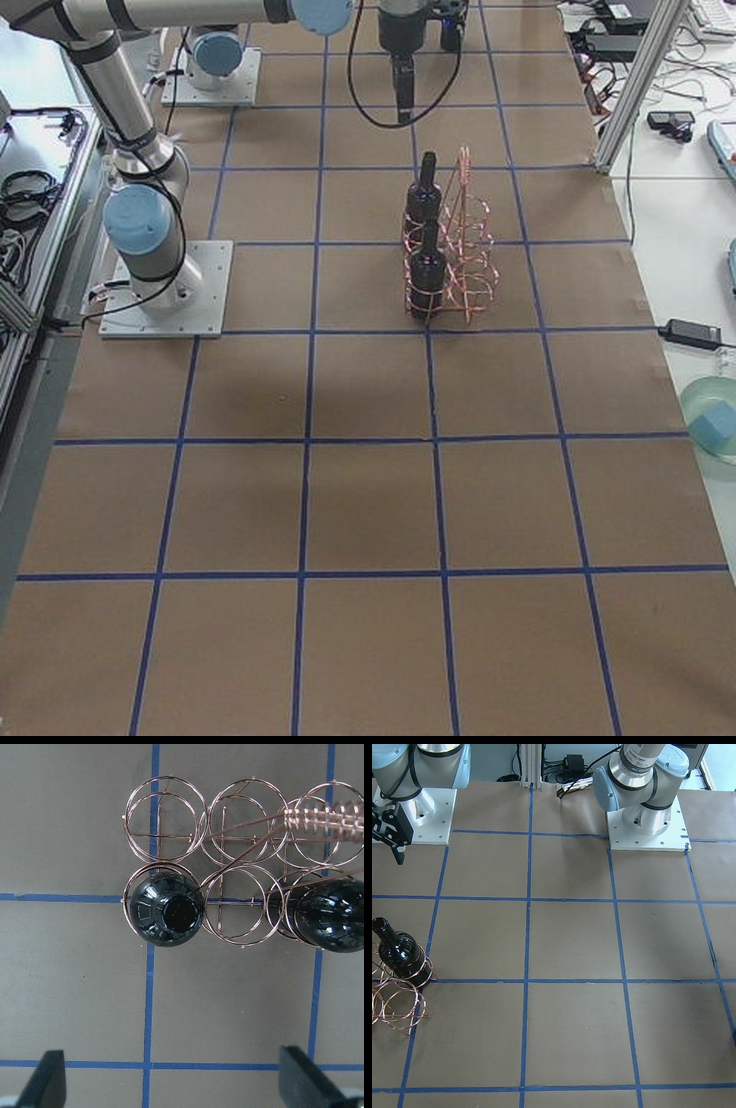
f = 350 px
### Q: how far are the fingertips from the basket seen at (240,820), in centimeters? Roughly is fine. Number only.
39

